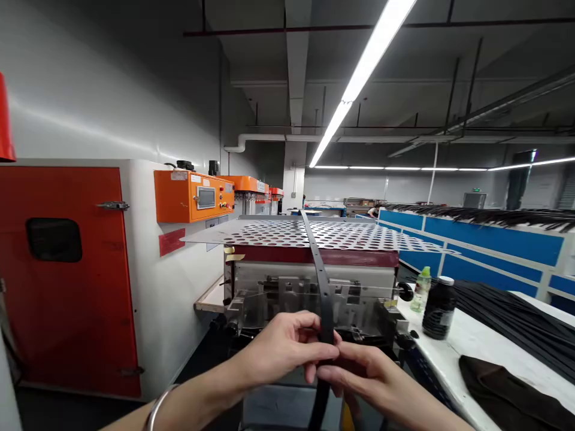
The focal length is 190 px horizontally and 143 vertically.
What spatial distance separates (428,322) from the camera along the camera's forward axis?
57.6cm

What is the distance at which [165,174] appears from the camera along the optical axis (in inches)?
32.48

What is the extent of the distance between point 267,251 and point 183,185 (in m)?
0.656

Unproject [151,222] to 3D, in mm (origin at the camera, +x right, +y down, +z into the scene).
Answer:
(-624, 42, 859)

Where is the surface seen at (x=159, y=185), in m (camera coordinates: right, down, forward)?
(-0.575, -0.180, 0.839)

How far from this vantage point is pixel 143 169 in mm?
794

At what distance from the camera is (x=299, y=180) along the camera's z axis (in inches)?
294.64

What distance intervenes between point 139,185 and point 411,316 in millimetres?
1239

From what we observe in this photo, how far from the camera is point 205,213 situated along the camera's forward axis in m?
1.017

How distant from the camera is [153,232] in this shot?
2.879 feet

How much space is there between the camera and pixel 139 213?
82.1 centimetres

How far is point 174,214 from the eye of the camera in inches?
33.43

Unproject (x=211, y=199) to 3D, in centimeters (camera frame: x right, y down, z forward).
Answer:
(-42.7, -12.1, 105.4)

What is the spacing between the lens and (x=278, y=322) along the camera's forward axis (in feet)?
0.772
